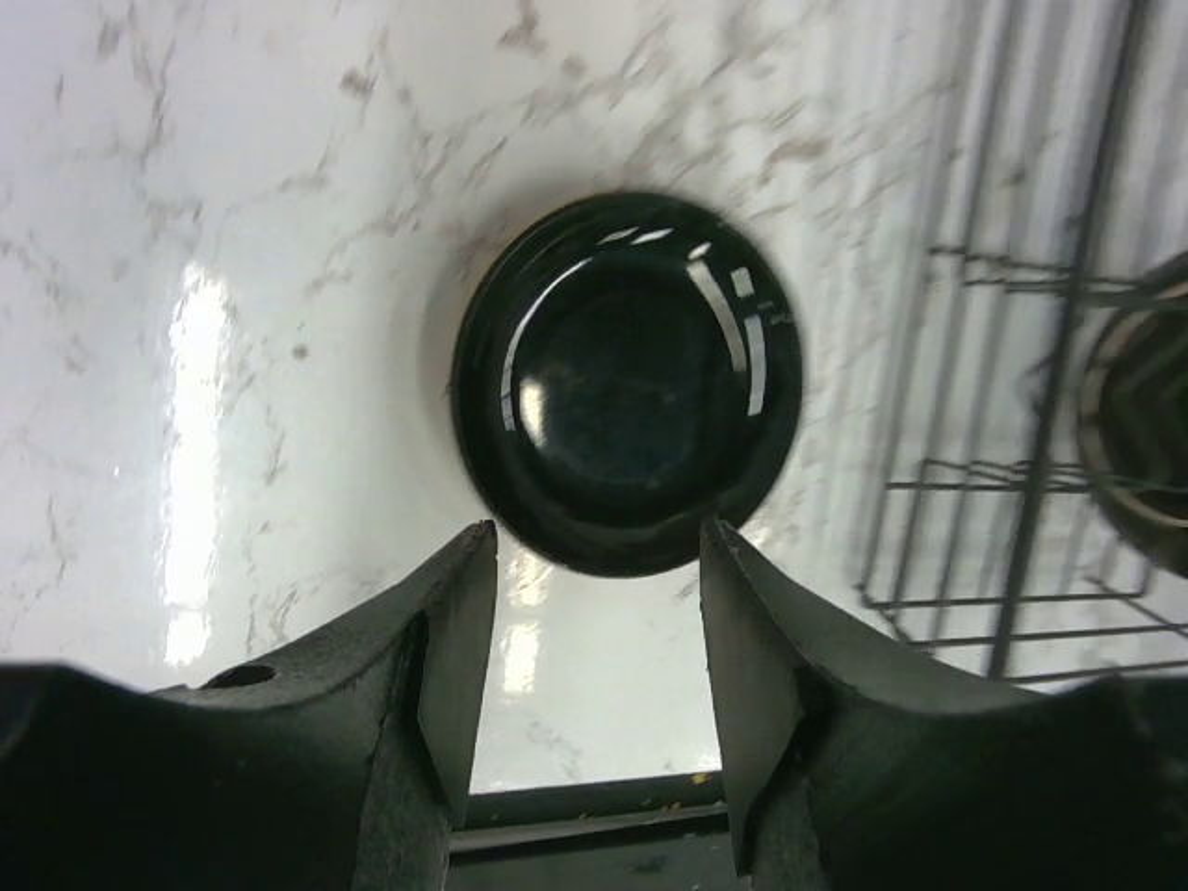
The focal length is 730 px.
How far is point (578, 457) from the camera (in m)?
0.294
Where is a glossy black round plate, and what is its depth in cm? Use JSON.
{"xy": [622, 381], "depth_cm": 29.4}
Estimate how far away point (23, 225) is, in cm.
22.5
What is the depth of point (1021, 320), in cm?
37.4
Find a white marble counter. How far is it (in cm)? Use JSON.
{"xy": [205, 372], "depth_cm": 25.0}
